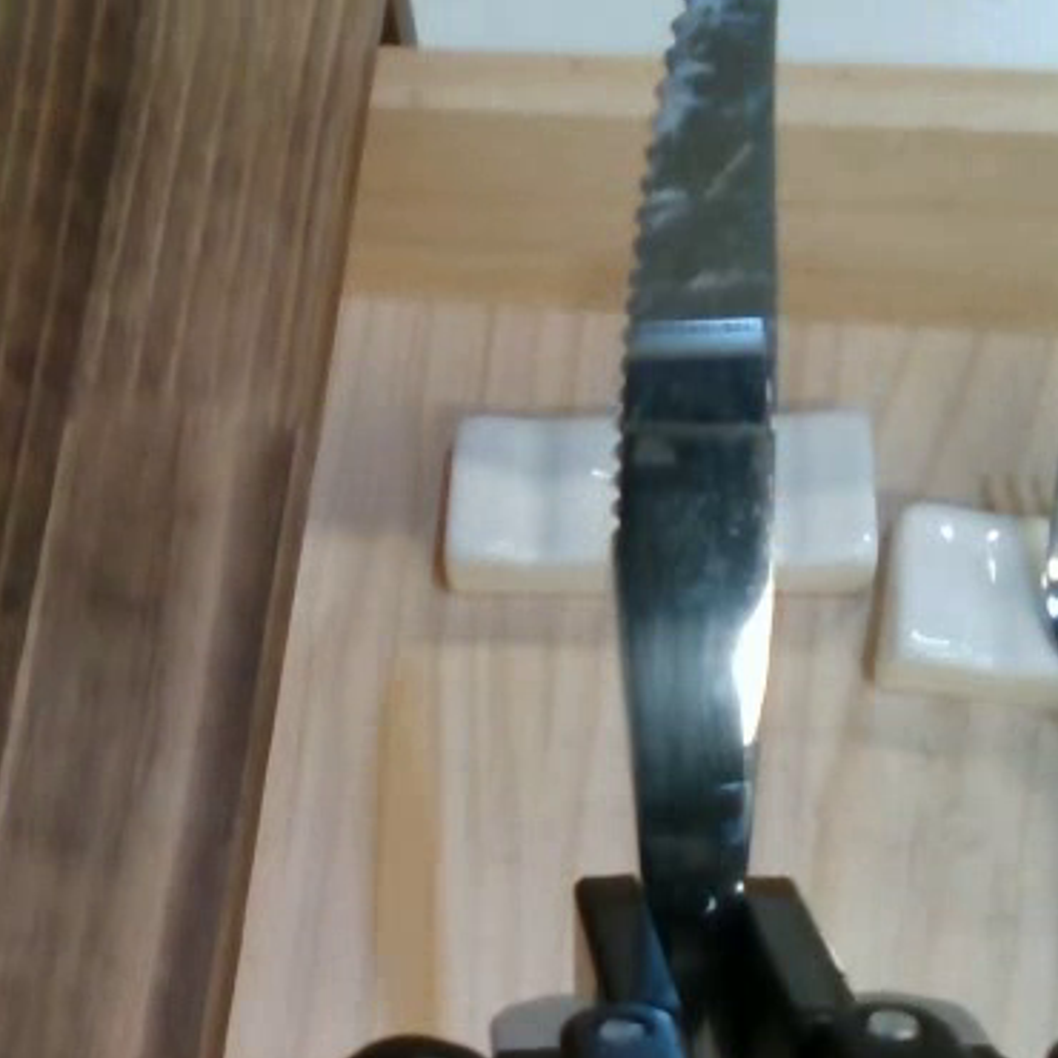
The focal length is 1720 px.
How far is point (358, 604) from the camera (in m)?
0.450
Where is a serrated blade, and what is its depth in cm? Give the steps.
Position in the image: (693, 550)
Edges: (623, 467), (771, 469)
Size in the image = √((771 − 623)² + (469 − 467)²) = 148 px
Actual size ≈ 1.3 cm
Distance = focal length × actual size ÷ size in the image = 1720 × 1.3 ÷ 148 = 15.1 cm
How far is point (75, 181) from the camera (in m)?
0.369
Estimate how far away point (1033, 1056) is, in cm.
39.6
